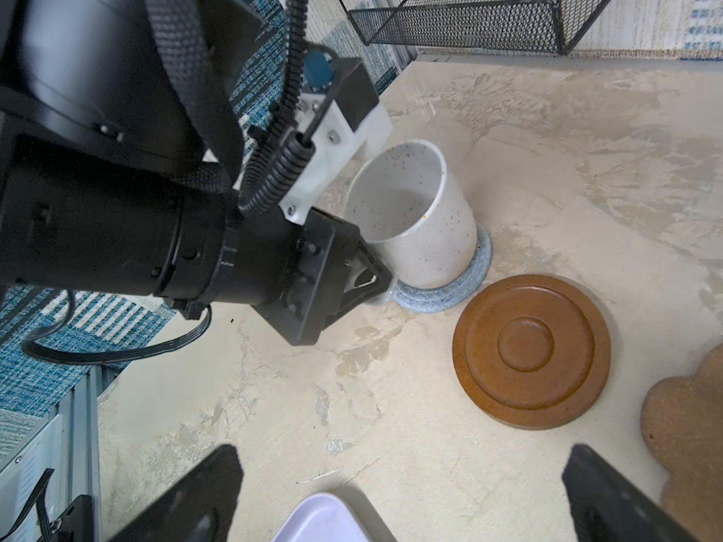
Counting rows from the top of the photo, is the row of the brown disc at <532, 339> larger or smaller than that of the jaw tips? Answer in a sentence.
The row number is smaller for the brown disc at <532, 339>.
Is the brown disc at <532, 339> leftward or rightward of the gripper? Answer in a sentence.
To line up with the brown disc at <532, 339>, the gripper must shift right.
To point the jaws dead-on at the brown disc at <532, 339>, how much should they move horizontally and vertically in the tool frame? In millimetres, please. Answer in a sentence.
The alignment correction needed for the brown disc at <532, 339> in the end effector's frame is 99 millimetres right and 64 millimetres down.
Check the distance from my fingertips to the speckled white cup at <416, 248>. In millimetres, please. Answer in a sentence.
The Euclidean distance from the gripper fingertips to the speckled white cup at <416, 248> is 169 millimetres.
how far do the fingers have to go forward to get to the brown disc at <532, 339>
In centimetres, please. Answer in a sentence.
Along the gripper's pointing direction, the brown disc at <532, 339> lies ahead of the fingertips by 14.1 centimetres.
